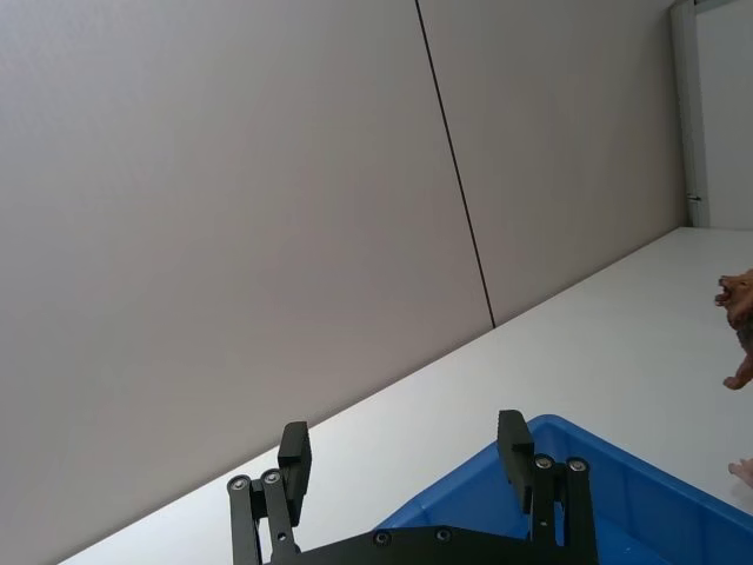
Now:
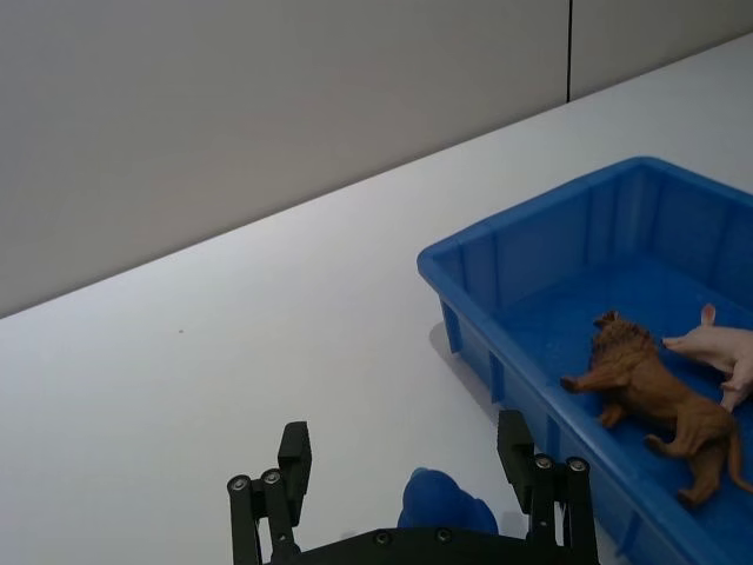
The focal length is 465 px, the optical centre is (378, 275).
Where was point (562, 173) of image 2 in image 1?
[496, 407]
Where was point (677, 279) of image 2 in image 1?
[605, 527]
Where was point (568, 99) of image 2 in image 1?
[494, 325]
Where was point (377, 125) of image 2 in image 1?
[327, 375]
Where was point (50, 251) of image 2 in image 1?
out of view
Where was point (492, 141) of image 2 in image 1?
[433, 374]
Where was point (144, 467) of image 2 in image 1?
out of view
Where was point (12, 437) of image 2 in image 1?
out of view
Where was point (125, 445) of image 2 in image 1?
out of view
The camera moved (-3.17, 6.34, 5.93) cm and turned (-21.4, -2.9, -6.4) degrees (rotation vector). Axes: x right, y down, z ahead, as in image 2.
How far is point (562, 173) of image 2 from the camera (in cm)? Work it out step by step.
Match in image 1: (496, 407)
Lens distortion: small
Corrected for the turn = (496, 407) rotated by (21.4, 2.9, 6.4) degrees = (511, 244)
Shift in y = 244 - 173 = 71 px
Pixels from centre = 244 - 275 = -31 px
Depth = (focal length × move down - pixels from centre × move ahead) / shift = (465 × 6.34 - (-31) × 5.93) / 71 = (2948.1 - (-183.83)) / 71 = 3131.93 / 71 = 44.1 cm
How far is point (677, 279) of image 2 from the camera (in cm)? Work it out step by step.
Match in image 1: (605, 527)
Lens distortion: small
Corrected for the turn = (605, 527) rotated by (21.4, 2.9, 6.4) degrees = (587, 358)
Shift in x = 587 - 677 = -90 px
Pixels from centre = 587 - 378 = 209 px
Depth = (focal length × move right - pixels from centre × move ahead) / shift = (465 × (-3.17) - 209 × 5.93) / (-90) = (-1474.05 - 1239.37) / (-90) = -2713.42 / (-90) = 30.1 cm
